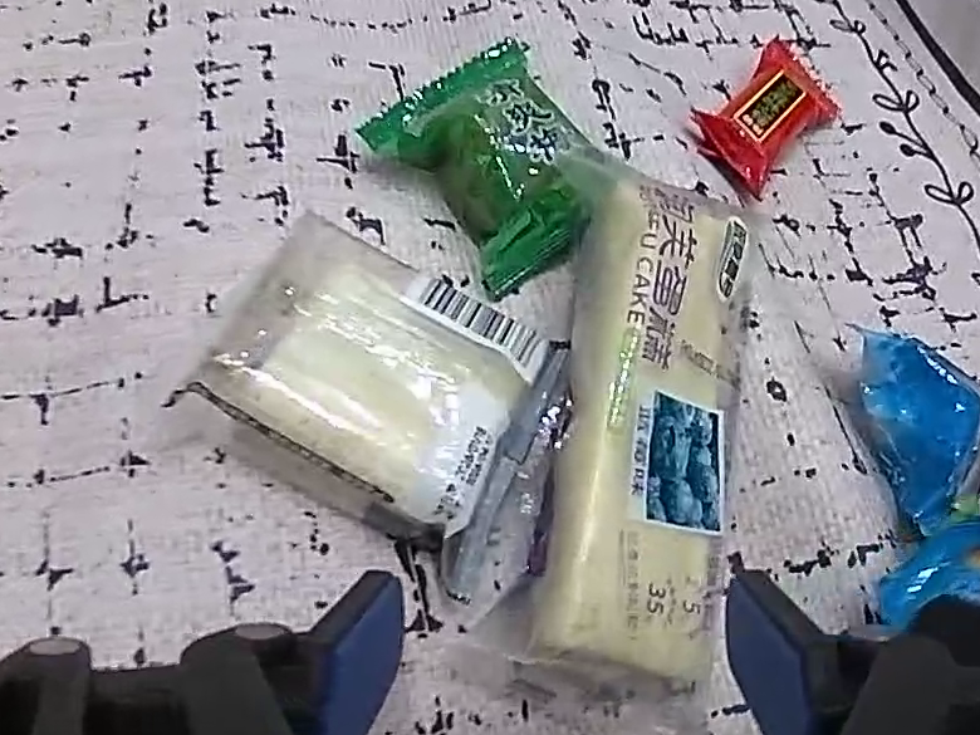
<question>Which way do you tap the blue packet seen at 920,422, right or left in this view, to open the gap between it and the green packet seen at 499,158?</question>
<answer>right</answer>
<question>If you scatter-plot the objects' pixel coordinates on matplotlib's default y-up axes without inverting them, which of the long cream cake packet seen at 656,435 or the red bar is plotted lower?</question>
<answer>the red bar</answer>
<question>If I push the patterned cloth seen at 78,133 from its left side, will it move away from the centre or toward the centre of the photo?</question>
<answer>toward the centre</answer>
<question>Sweeping a vertical line from the image's left edge toward its right, would it reach the blue packet seen at 920,422 before the long cream cake packet seen at 656,435?</question>
<answer>no</answer>
<question>If the image were rotated 180 degrees, which side would the red bar be on, right or left?</question>
<answer>left</answer>
<question>Is the red bar the wrong answer to 'which is more to the right in this image, the red bar or the white wrapped cake?'</question>
<answer>no</answer>
